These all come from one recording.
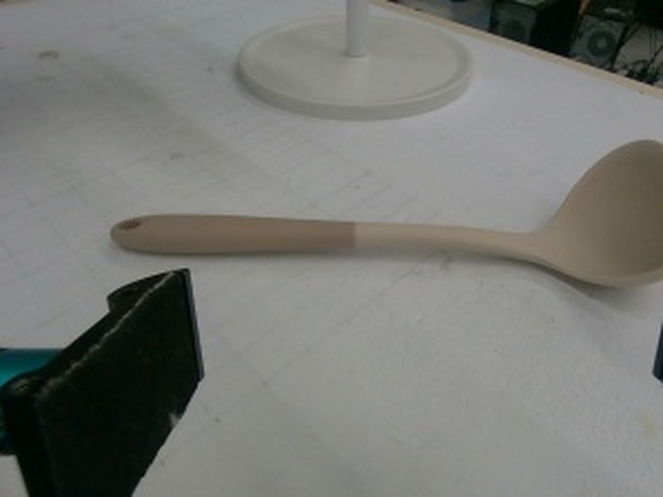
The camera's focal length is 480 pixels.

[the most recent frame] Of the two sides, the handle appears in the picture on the left.
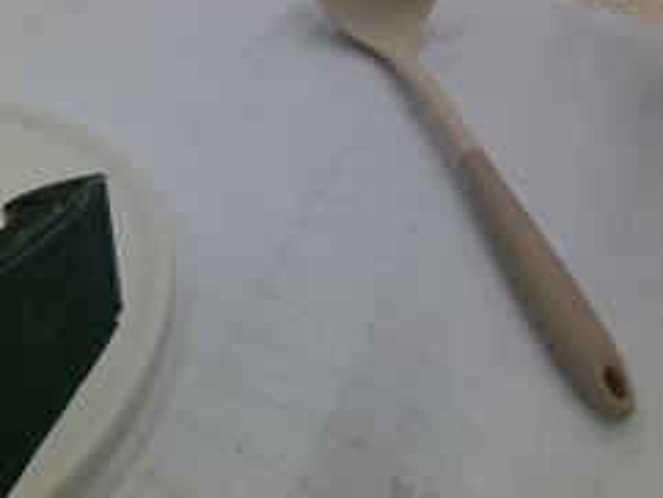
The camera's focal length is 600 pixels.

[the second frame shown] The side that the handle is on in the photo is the right.
